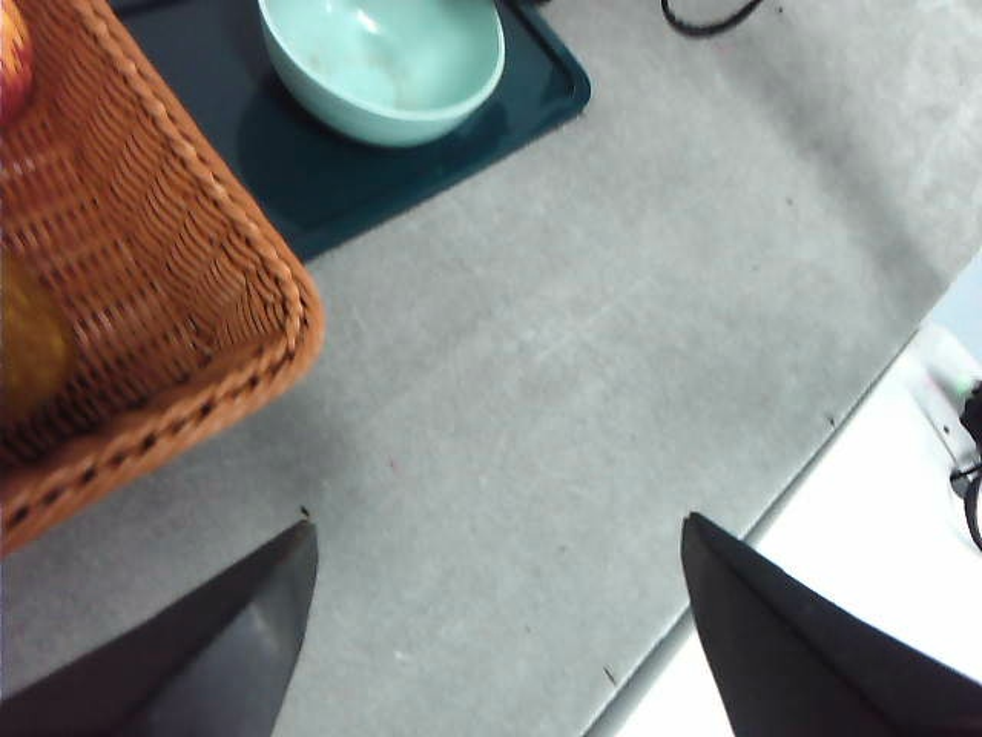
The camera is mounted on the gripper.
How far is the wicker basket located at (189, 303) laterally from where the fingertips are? The lateral move that lines the hand up with the wicker basket located at (189, 303) is 13.3 centimeters to the left.
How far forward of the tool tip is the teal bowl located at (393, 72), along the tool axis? Projected onto the approach axis, the distance from the fingertips to the teal bowl located at (393, 72) comes to 32.5 centimeters.
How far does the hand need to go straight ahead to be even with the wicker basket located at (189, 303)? The forward offset of the wicker basket located at (189, 303) from the gripper's fingertips along the gripper's axis is 18.1 centimeters.
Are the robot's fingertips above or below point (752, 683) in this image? In the image, the robot's fingertips are above point (752, 683).
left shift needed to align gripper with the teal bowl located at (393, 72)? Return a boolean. True
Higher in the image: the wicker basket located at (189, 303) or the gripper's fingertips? The wicker basket located at (189, 303) is higher in the image.
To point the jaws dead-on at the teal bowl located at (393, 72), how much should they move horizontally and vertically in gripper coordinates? Aligning the claw with the teal bowl located at (393, 72) in the gripper frame takes 6.3 centimeters to the left and 9.0 centimeters up.
